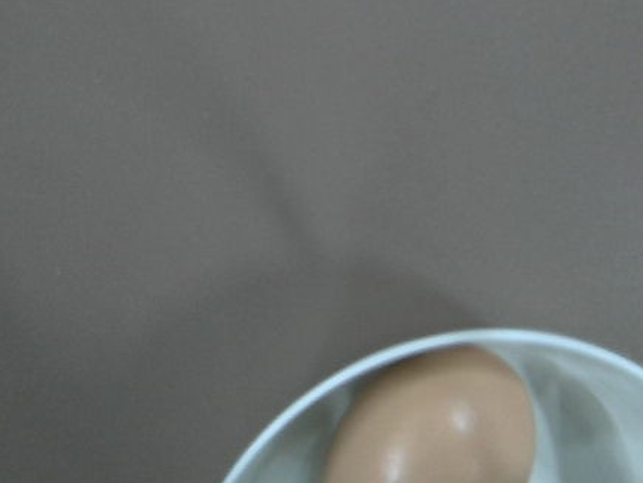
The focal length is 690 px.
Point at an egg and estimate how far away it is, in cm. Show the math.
Location: (429, 434)
Opposite edges: (337, 435), (535, 435)
Span in the image = 535 - 337 = 198 px
Physical span ≈ 4.5 cm
Distance from the camera = focal length * physical span / span in the image = 690 * 4.5 / 198 = 15.7 cm
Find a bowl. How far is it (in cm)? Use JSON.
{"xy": [633, 407], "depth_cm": 17.1}
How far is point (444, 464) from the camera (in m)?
0.145
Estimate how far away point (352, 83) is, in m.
0.179
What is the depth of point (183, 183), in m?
0.175
